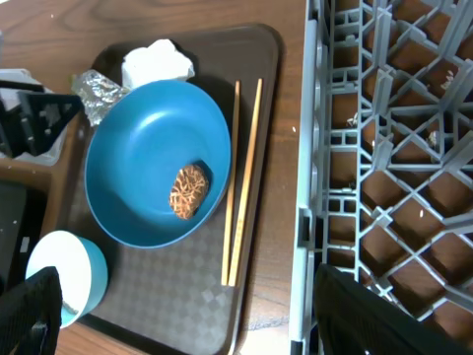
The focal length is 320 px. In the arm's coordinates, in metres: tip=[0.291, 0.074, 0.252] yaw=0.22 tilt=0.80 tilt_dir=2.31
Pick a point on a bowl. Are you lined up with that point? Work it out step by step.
Bowl: at (161, 132)
Spot straight below the gripper: (292, 271)
Error right in the image ≈ -0.177 m
Error up in the image ≈ 0.173 m
Image right, in the arm's axes = (cos(yaw), sin(yaw)) = (cos(0.22), sin(0.22)) = (0.976, 0.218)
Image up, in the arm's axes = (-sin(yaw), cos(yaw)) = (-0.218, 0.976)
Move = error right × image right + error up × image up = -0.177 × (0.976, 0.218) + 0.173 × (-0.218, 0.976) = (-0.210, 0.130) m
Target = tip + move = (0.291, 0.074) + (-0.210, 0.130) = (0.081, 0.204) m
Distance to move = √((-0.210)² + 0.130²) = 0.247 m
Lined up (within 0.02 m)? 0.247 ≥ 0.02, so no
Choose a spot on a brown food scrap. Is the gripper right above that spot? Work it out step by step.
Brown food scrap: at (189, 188)
Spot straight below the gripper: (292, 271)
Error right in the image ≈ -0.122 m
Error up in the image ≈ 0.087 m
Image right, in the arm's axes = (cos(yaw), sin(yaw)) = (cos(0.22), sin(0.22)) = (0.976, 0.218)
Image up, in the arm's axes = (-sin(yaw), cos(yaw)) = (-0.218, 0.976)
Move = error right × image right + error up × image up = -0.122 × (0.976, 0.218) + 0.087 × (-0.218, 0.976) = (-0.138, 0.058) m
Target = tip + move = (0.291, 0.074) + (-0.138, 0.058) = (0.153, 0.132) m
Distance to move = √((-0.138)² + 0.058²) = 0.150 m
Lined up (within 0.02 m)? 0.150 ≥ 0.02, so no
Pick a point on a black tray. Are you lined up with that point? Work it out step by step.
Black tray: at (168, 310)
Spot straight below the gripper: (292, 271)
Error right in the image ≈ -0.165 m
Error up in the image ≈ -0.052 m
Image right, in the arm's axes = (cos(yaw), sin(yaw)) = (cos(0.22), sin(0.22)) = (0.976, 0.218)
Image up, in the arm's axes = (-sin(yaw), cos(yaw)) = (-0.218, 0.976)
Move = error right × image right + error up × image up = -0.165 × (0.976, 0.218) + (-0.052) × (-0.218, 0.976) = (-0.150, -0.087) m
Target = tip + move = (0.291, 0.074) + (-0.150, -0.087) = (0.141, -0.013) m
Distance to move = √((-0.150)² + (-0.087)²) = 0.173 m
Lined up (within 0.02 m)? 0.173 ≥ 0.02, so no
